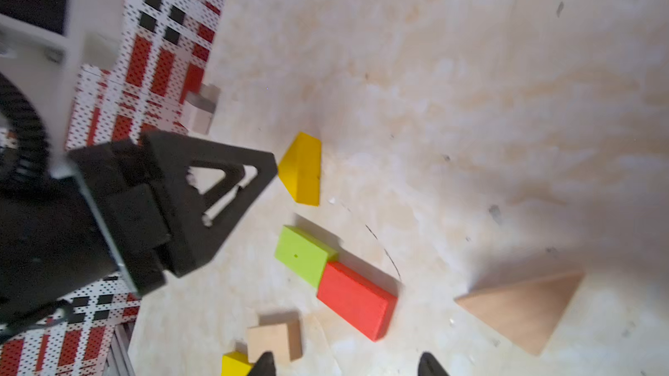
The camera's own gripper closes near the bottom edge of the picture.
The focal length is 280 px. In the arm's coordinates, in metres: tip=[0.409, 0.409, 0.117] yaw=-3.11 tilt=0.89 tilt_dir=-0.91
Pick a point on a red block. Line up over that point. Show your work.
Red block: pixel (348, 293)
Where the gripper would land: (439, 330)
Gap right in the picture ≈ -0.059 m
Gap up in the picture ≈ 0.020 m
Picture right, in the arm's axes = (cos(yaw), sin(yaw)) = (cos(-3.11), sin(-3.11)) = (-1.000, -0.032)
Picture up, in the arm's axes = (-sin(yaw), cos(yaw)) = (0.032, -1.000)
Move = gap right × picture right + gap up × picture up = -0.059 × (-1.000, -0.032) + 0.020 × (0.032, -1.000) = (0.060, -0.018) m
New position = tip + move = (0.409, 0.409) + (0.060, -0.018) = (0.469, 0.391) m
Length of the move = √(0.060² + (-0.018)²) = 0.063 m
Lined up already (within 0.02 m)? 0.063 ≥ 0.02, so no
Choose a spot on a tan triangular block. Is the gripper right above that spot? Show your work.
Tan triangular block: pixel (521, 308)
Where the gripper would land: (439, 330)
Gap right in the picture ≈ 0.048 m
Gap up in the picture ≈ 0.018 m
Picture right, in the arm's axes = (cos(yaw), sin(yaw)) = (cos(-3.11), sin(-3.11)) = (-1.000, -0.032)
Picture up, in the arm's axes = (-sin(yaw), cos(yaw)) = (0.032, -1.000)
Move = gap right × picture right + gap up × picture up = 0.048 × (-1.000, -0.032) + 0.018 × (0.032, -1.000) = (-0.047, -0.020) m
New position = tip + move = (0.409, 0.409) + (-0.047, -0.020) = (0.362, 0.389) m
Length of the move = √((-0.047)² + (-0.020)²) = 0.051 m
Lined up (within 0.02 m)? 0.051 ≥ 0.02, so no
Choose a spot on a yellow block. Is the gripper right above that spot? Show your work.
Yellow block: pixel (298, 169)
Where the gripper would land: (439, 330)
Gap right in the picture ≈ -0.099 m
Gap up in the picture ≈ 0.111 m
Picture right, in the arm's axes = (cos(yaw), sin(yaw)) = (cos(-3.11), sin(-3.11)) = (-1.000, -0.032)
Picture up, in the arm's axes = (-sin(yaw), cos(yaw)) = (0.032, -1.000)
Move = gap right × picture right + gap up × picture up = -0.099 × (-1.000, -0.032) + 0.111 × (0.032, -1.000) = (0.103, -0.108) m
New position = tip + move = (0.409, 0.409) + (0.103, -0.108) = (0.512, 0.301) m
Length of the move = √(0.103² + (-0.108)²) = 0.149 m
Lined up (within 0.02 m)? 0.149 ≥ 0.02, so no
